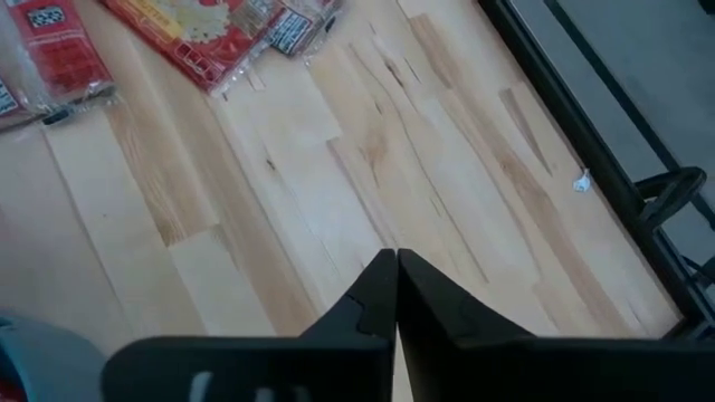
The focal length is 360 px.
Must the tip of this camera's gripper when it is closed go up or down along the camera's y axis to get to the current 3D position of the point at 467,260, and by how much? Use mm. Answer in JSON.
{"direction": "down", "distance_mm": 36}

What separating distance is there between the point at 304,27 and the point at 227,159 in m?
0.149

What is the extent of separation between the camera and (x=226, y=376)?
3.4 cm

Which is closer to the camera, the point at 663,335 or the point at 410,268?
the point at 410,268

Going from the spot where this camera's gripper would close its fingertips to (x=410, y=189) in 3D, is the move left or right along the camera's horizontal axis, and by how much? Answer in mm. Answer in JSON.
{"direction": "right", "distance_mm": 35}

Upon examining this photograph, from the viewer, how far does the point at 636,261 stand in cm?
36.7

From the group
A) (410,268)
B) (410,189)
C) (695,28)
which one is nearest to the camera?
(410,268)

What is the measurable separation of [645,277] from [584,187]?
0.353 feet

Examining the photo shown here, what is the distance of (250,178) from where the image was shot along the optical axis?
0.311m

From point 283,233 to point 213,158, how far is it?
0.289 feet

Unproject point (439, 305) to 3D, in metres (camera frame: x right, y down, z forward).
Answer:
(0.015, 0.020, 0.069)

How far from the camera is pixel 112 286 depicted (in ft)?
0.867

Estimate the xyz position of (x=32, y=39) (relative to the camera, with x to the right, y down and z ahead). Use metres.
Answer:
(-0.260, -0.128, 0.284)

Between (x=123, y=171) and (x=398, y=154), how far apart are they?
23.5 cm

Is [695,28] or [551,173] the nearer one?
[551,173]

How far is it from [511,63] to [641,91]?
187.4 cm

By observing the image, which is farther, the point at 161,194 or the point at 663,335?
the point at 663,335

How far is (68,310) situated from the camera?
0.830ft

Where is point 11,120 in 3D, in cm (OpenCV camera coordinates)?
(-26.7, -6.2, 27.4)

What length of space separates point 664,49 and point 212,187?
2458 millimetres

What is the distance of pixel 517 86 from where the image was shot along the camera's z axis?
0.400 m

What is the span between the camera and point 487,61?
0.401 metres

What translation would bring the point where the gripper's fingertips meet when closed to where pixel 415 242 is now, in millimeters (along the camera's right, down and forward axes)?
(37, 19, 219)

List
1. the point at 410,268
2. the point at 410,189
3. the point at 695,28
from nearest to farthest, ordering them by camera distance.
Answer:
the point at 410,268 < the point at 410,189 < the point at 695,28

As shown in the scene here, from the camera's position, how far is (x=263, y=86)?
337 millimetres

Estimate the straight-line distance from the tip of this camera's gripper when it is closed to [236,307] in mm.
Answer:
210

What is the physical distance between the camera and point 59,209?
27.2cm
